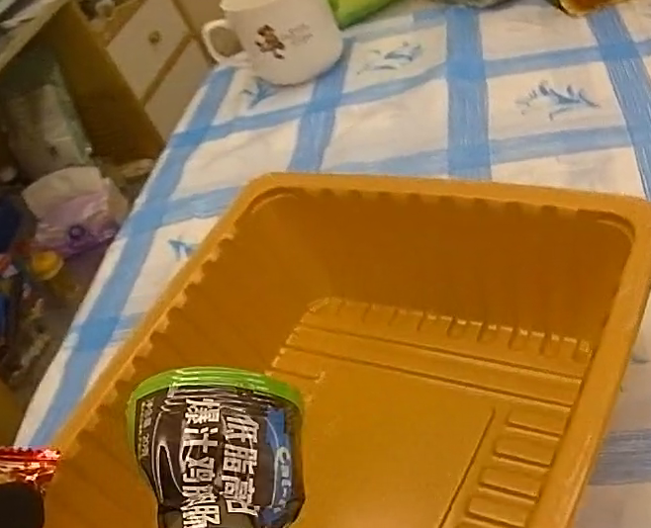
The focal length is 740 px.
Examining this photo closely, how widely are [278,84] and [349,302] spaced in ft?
0.95

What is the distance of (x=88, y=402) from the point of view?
0.31m

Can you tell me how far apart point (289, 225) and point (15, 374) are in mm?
710

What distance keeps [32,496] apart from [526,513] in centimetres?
18.4

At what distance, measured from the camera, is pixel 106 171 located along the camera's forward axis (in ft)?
3.96

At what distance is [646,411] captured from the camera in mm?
288

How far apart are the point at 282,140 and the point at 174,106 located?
881mm

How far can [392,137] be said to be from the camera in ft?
1.64

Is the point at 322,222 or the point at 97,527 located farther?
the point at 322,222

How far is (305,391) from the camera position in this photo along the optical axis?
358mm

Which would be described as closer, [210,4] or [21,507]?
[21,507]

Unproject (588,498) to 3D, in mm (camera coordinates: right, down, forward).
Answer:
(105, 87, 267)

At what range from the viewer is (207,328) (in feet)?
1.16

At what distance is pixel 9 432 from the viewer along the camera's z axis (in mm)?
932

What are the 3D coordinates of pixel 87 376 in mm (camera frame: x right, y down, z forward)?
(-143, 66, 427)

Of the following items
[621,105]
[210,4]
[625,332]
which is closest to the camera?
[625,332]

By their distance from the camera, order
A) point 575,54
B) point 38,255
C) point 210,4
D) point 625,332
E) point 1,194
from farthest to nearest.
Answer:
1. point 210,4
2. point 1,194
3. point 38,255
4. point 575,54
5. point 625,332

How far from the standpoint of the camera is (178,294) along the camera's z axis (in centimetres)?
34.6

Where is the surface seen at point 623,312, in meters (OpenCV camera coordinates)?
(0.106, 0.014, 0.249)

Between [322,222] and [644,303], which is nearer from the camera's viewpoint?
[644,303]

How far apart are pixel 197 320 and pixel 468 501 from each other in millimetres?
152

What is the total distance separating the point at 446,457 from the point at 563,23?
0.40 metres

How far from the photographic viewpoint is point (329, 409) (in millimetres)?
344
